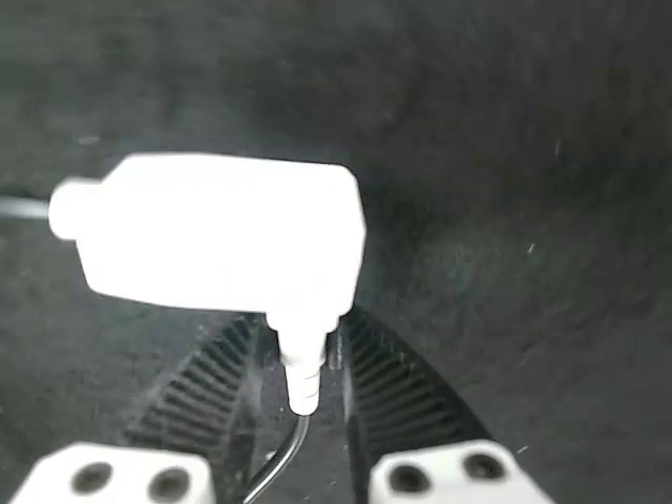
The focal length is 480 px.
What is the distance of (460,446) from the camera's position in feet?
0.258

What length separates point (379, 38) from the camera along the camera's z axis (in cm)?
11.1

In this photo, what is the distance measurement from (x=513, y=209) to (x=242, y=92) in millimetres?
79

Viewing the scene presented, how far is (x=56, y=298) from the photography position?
0.157 metres

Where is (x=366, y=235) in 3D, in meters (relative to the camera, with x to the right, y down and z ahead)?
(0.011, -0.003, 0.139)

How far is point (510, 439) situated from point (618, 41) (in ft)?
0.467

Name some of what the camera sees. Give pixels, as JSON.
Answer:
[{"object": "white plug", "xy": [221, 231]}]

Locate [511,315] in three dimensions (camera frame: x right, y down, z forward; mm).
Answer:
(58, 22, 152)

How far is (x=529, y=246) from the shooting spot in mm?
138

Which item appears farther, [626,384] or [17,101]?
[626,384]

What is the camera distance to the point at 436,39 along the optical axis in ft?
0.363

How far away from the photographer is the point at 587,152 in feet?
0.404

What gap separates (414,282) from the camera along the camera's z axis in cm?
14.7

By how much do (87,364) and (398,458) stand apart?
138 millimetres

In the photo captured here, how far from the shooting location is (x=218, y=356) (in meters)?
0.102

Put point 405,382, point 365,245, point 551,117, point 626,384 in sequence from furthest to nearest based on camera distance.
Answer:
point 626,384 → point 365,245 → point 551,117 → point 405,382

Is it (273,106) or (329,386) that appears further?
(329,386)

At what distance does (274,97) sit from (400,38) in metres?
0.033
